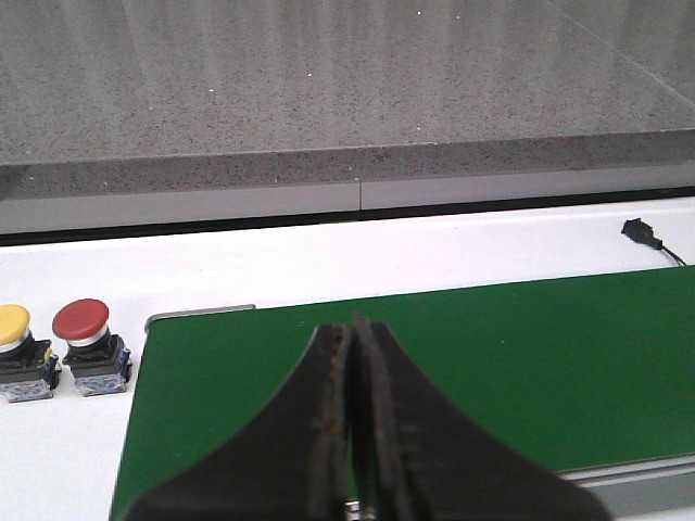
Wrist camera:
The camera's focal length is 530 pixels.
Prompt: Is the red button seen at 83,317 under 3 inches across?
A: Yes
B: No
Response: A

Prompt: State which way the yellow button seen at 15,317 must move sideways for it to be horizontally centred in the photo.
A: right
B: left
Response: A

